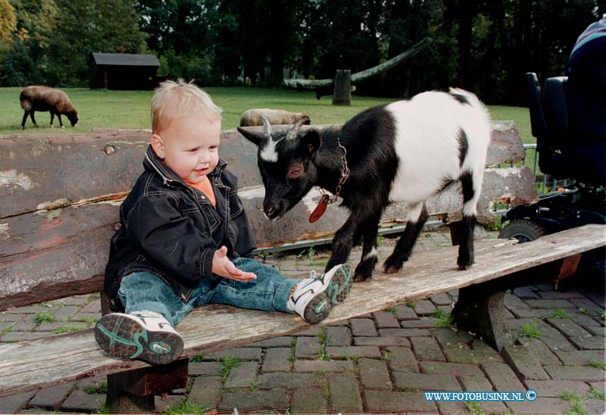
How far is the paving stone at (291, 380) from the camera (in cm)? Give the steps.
Opposite edges: (257, 380), (317, 381)
Actual size ≈ 35.7 cm
Size in pixels = √((317 - 257)² + (381 - 380)²) = 60 px
Focal length ≈ 530 px
Distance from the camera = focal length · actual size / size in pixels = 530 · 35.7 / 60 = 315.4 cm
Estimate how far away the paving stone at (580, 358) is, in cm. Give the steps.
Opposite edges: (559, 359), (604, 358)
Actual size ≈ 29.7 cm
Size in pixels = √((604 - 559)² + (359 - 358)²) = 45 px
Distance from the camera = focal length · actual size / size in pixels = 530 · 29.7 / 45 = 349.8 cm
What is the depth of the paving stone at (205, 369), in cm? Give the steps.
Opposite edges: (188, 369), (221, 368)
Actual size ≈ 20.6 cm
Size in pixels = √((221 - 188)² + (369 - 368)²) = 33 px
Distance from the camera = focal length · actual size / size in pixels = 530 · 20.6 / 33 = 330.8 cm
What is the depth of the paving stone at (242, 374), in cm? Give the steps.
Opposite edges: (227, 378), (256, 378)
Actual size ≈ 18.0 cm
Size in pixels = 256 - 227 = 29 px
Distance from the camera = focal length · actual size / size in pixels = 530 · 18.0 / 29 = 329.0 cm
